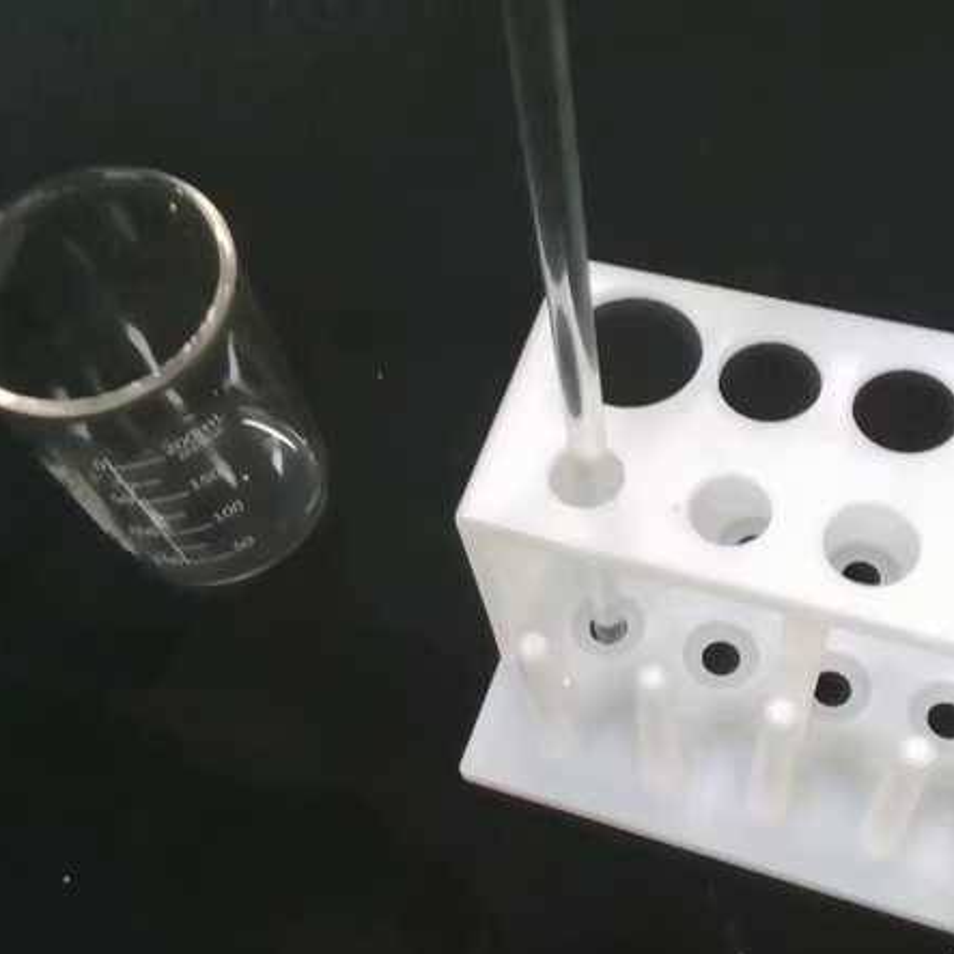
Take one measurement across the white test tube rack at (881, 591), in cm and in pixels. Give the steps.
Real size: about 13.1 cm
Opposite edges: (819, 890), (935, 333)
Size in pixels = sqrt((935 - 819)^2 + (890 - 333)^2) = 569 px
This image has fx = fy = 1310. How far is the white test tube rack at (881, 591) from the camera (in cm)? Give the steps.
Distance from the camera = focal length * real size / size in pixels = 1310 * 13.1 / 569 = 30.2 cm
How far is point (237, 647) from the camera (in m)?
0.356
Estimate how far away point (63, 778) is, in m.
0.343
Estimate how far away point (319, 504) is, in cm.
37.0
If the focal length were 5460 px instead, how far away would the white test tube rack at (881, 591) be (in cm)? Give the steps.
Distance from the camera = focal length * real size / size in pixels = 5460 * 13.1 / 569 = 125.7 cm
